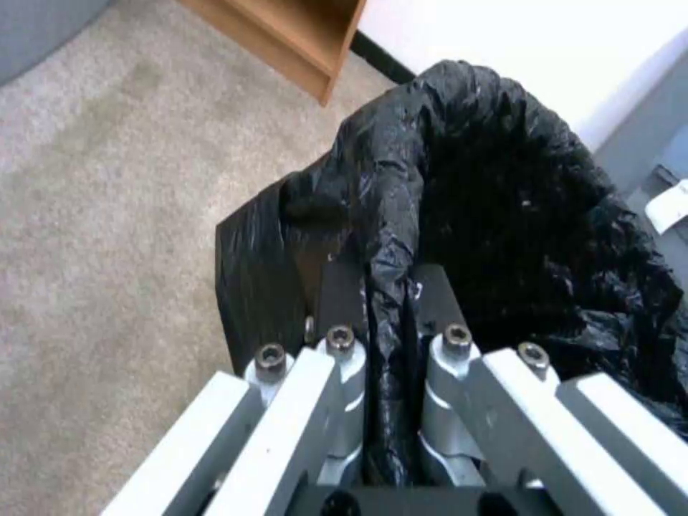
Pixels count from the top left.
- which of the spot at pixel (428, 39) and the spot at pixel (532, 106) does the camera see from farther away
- The spot at pixel (428, 39)
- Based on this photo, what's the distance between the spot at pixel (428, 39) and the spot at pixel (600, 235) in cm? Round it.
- 92 cm
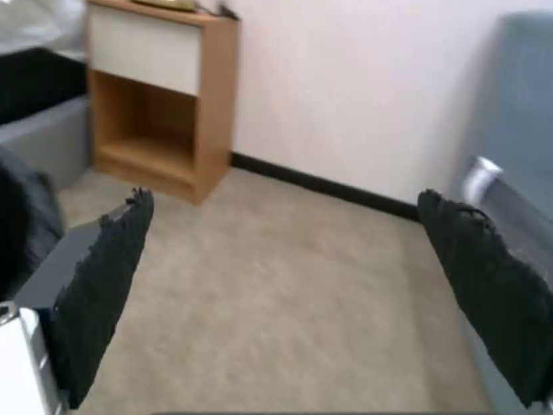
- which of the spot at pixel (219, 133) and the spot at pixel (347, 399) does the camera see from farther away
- The spot at pixel (219, 133)
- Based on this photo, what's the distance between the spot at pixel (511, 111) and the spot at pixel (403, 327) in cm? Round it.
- 57 cm
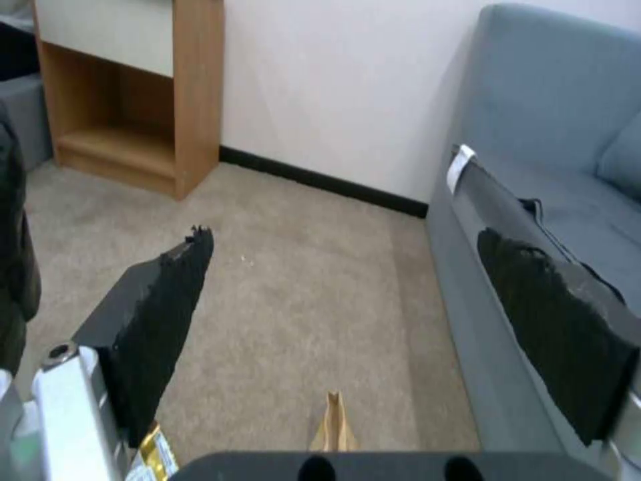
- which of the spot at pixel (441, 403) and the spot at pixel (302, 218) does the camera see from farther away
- The spot at pixel (302, 218)
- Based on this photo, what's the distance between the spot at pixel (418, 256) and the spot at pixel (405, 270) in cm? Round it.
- 10 cm
